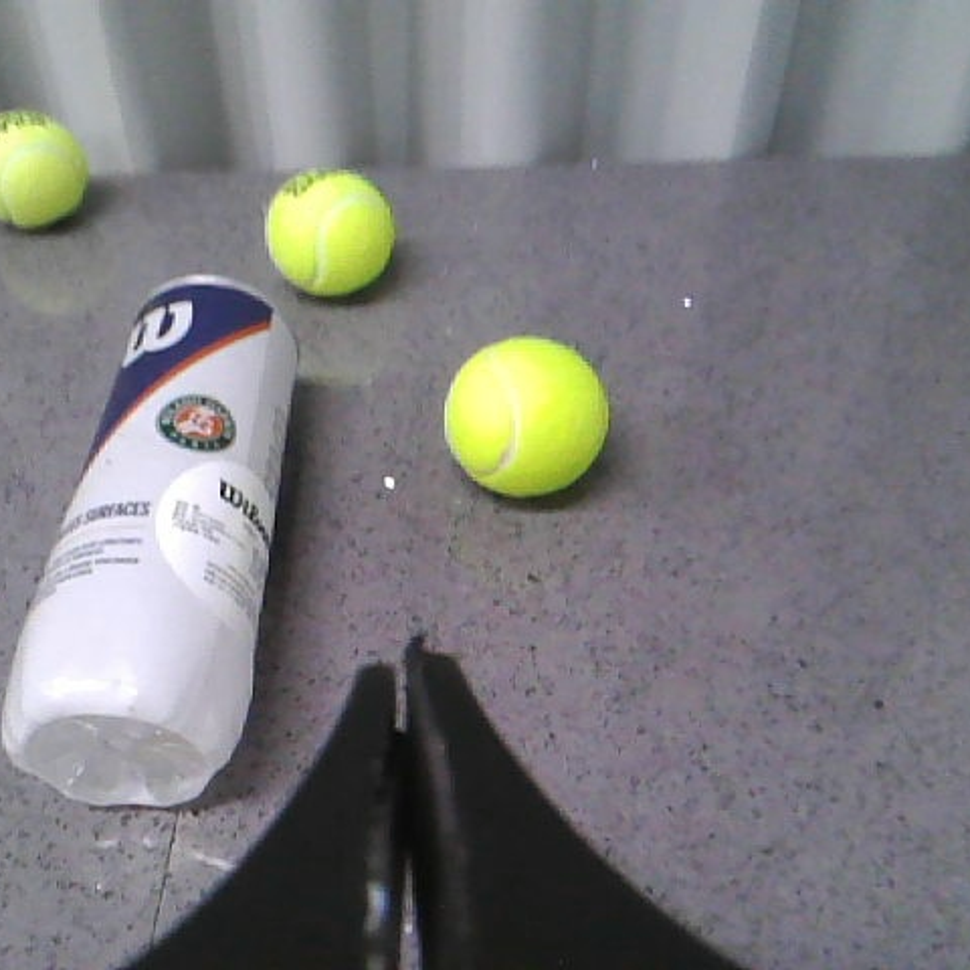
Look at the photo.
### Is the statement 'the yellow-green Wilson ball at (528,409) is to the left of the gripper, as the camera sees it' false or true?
False.

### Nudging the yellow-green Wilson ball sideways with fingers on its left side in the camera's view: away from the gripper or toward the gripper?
Away from the gripper.

